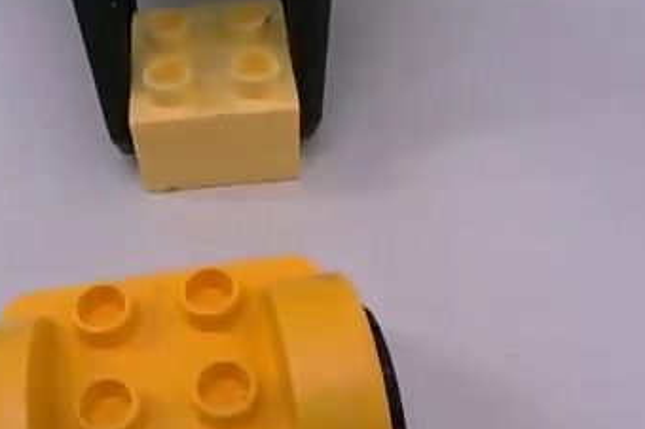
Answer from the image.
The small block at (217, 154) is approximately 0.032 meters in width.
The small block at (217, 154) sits 0.148 meters from the camera.
